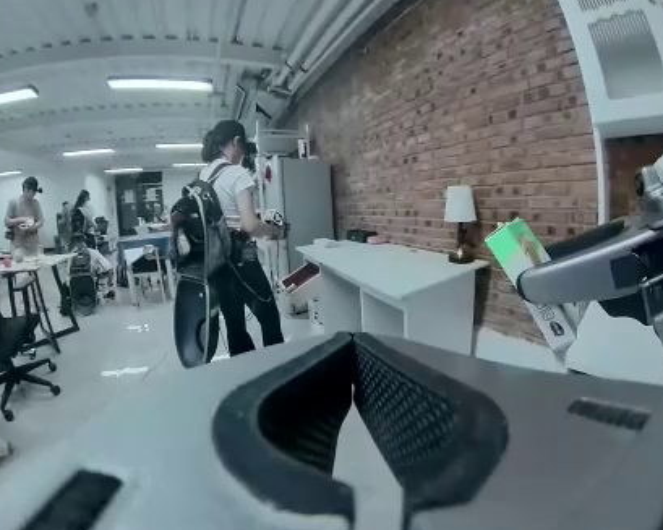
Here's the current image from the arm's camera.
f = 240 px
What's the camera depth reading for the spot at <140, 261>?
2.71m

depth check: the spot at <331, 224> beyond the spot at <428, 154>? (Y/N)
Y

Report the depth value at the spot at <407, 188>.
1.53m

Range to the spot at <305, 227>?
2.36m

Distance of the spot at <472, 226> from the lens?
1.17m

distance from camera to the spot at <222, 179>?
1.03m

Between the spot at <428, 154> and the spot at <140, 261>, how far is it?
3.36m

